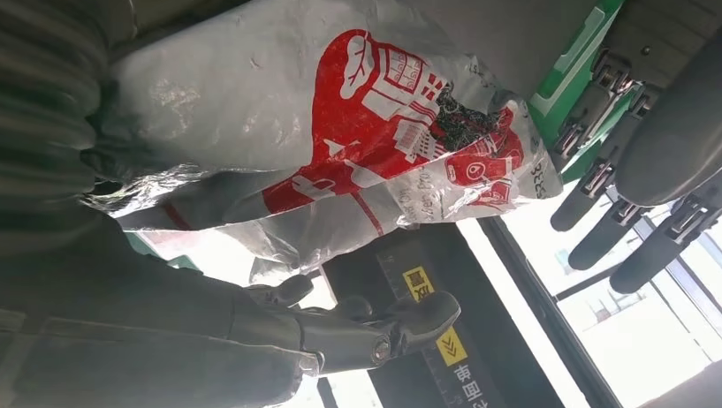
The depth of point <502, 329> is 32.1 centimeters.
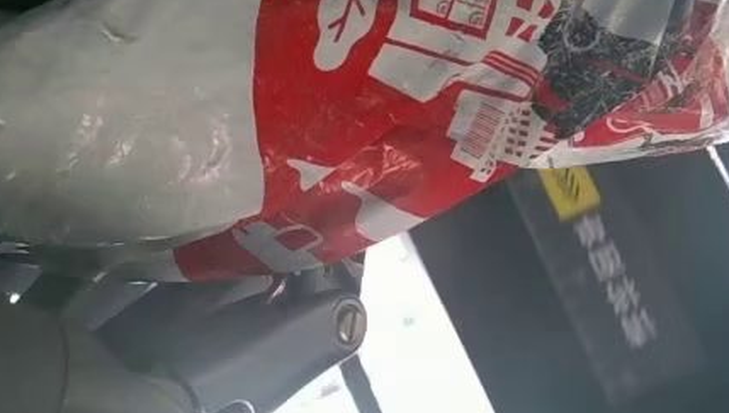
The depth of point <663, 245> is 31.6 centimeters.
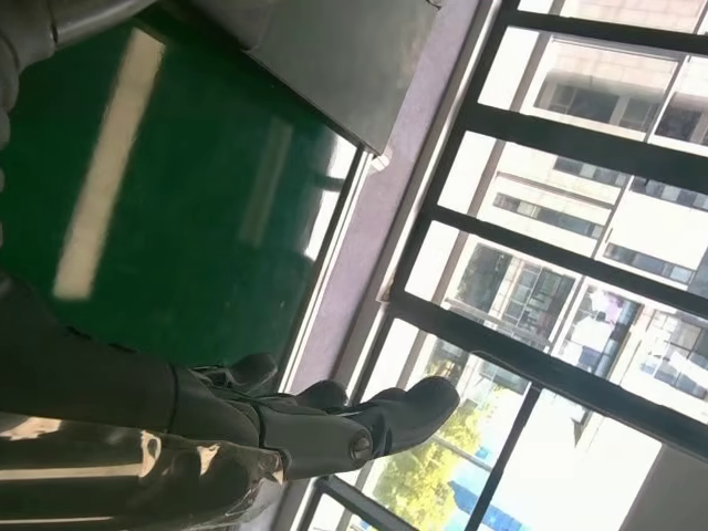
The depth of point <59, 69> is 26.7 centimeters.
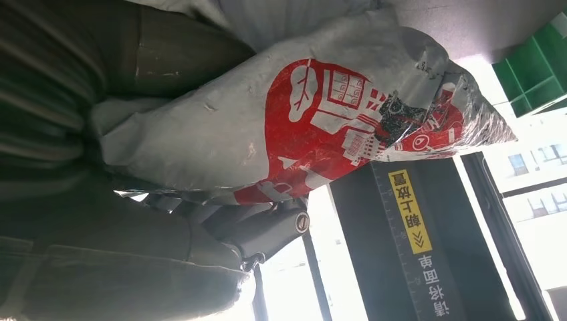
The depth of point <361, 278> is 29.0 centimeters.
